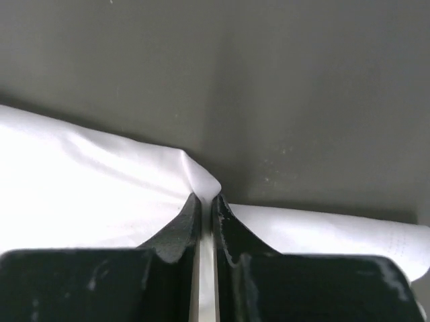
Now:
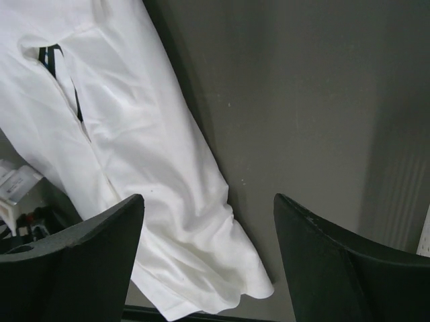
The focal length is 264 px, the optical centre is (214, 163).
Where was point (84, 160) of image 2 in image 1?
out of view
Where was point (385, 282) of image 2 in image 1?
on the gripper
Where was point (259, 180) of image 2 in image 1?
out of view
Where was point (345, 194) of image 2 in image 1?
out of view
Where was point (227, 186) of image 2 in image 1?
out of view
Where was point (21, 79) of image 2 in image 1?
out of view
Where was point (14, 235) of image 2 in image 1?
out of view
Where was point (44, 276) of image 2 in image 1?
on the gripper
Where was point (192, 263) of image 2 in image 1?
out of view
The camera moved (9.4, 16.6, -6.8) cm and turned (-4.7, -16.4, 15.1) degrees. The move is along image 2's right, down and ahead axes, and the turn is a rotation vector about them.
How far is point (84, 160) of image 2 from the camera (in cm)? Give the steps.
In image 1: out of view, so can't triangulate
Depth by eye ≈ 32.1 cm
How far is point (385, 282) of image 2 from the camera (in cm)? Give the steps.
In image 1: it moves with the camera, so can't triangulate
Depth by eye ≈ 5.4 cm
